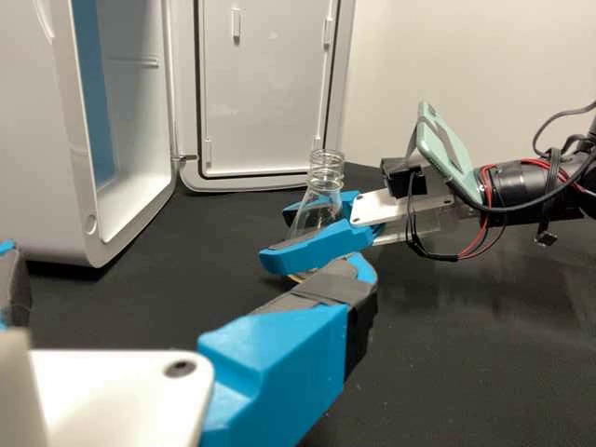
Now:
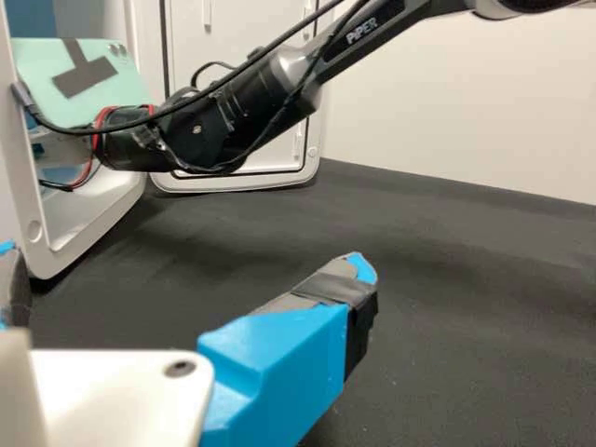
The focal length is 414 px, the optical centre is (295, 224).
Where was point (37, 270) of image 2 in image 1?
[92, 259]
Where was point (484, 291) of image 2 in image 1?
[490, 287]
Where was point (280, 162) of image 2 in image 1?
[300, 164]
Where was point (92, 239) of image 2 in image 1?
[133, 233]
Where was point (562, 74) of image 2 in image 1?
[570, 82]
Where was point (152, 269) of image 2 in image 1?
[187, 261]
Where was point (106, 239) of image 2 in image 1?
[144, 234]
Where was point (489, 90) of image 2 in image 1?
[500, 98]
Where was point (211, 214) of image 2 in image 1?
[236, 212]
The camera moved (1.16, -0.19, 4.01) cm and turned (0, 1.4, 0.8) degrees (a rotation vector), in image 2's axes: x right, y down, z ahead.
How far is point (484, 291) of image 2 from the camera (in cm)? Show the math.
Match in image 1: (490, 287)
Lens distortion: small
With the camera's turn undone = (490, 287) rotated by (0, -1.4, -0.8) degrees = (479, 284)
Parallax in y = 284 - 291 = -7 px, too small to triangulate
Depth by eye ≈ 42.6 cm
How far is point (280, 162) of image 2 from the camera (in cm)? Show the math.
Match in image 1: (300, 164)
Lens distortion: small
With the camera's turn undone = (300, 164) rotated by (0, -1.4, -0.8) degrees = (289, 164)
Parallax in x = 289 - 280 = 9 px, too small to triangulate
Depth by eye ≈ 64.0 cm
